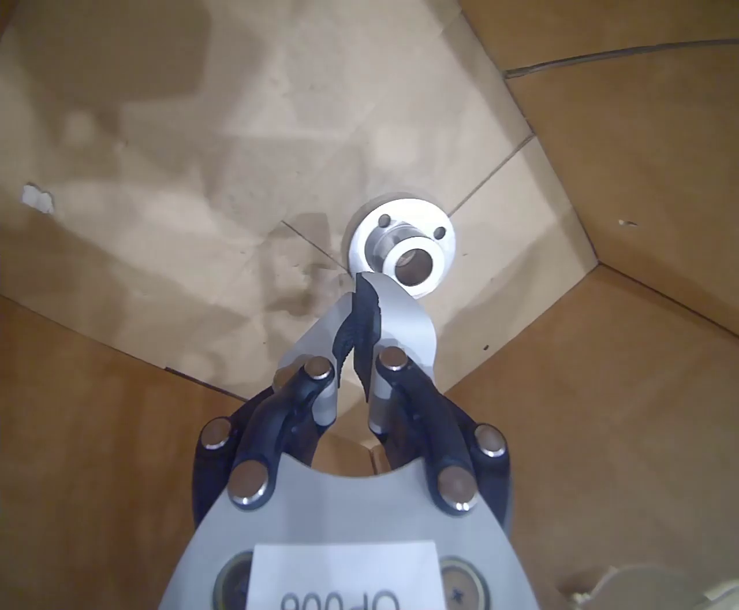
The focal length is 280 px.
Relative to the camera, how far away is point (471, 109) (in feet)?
0.383

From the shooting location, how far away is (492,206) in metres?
0.142

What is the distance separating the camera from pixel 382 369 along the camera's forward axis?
8.4 cm

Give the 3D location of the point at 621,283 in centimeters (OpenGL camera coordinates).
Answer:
(16.5, 0.8, -15.9)

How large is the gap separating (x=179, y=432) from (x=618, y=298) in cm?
25.9

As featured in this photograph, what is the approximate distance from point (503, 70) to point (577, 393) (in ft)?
0.556

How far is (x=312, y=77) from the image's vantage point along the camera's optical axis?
0.102 metres

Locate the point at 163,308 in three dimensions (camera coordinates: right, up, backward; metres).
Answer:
(-0.097, -0.006, -0.139)

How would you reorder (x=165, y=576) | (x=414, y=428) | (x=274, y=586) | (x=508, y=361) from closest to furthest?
(x=274, y=586)
(x=414, y=428)
(x=165, y=576)
(x=508, y=361)

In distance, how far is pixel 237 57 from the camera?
0.095 m

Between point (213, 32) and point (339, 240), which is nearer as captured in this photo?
point (213, 32)

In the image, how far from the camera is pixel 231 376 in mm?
168

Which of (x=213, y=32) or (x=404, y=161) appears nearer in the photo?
(x=213, y=32)

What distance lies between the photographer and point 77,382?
120 mm

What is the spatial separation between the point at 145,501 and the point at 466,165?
204 millimetres

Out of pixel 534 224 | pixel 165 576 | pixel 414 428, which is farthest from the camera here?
pixel 534 224

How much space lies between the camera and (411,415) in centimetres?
7.7

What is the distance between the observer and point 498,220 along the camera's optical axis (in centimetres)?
14.7

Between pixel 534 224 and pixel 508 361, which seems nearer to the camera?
pixel 534 224

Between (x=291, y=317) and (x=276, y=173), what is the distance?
0.075m

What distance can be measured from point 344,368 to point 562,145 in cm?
16.7

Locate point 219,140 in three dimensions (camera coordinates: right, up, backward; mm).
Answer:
(-54, 62, -108)

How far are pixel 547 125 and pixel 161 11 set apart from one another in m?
0.153
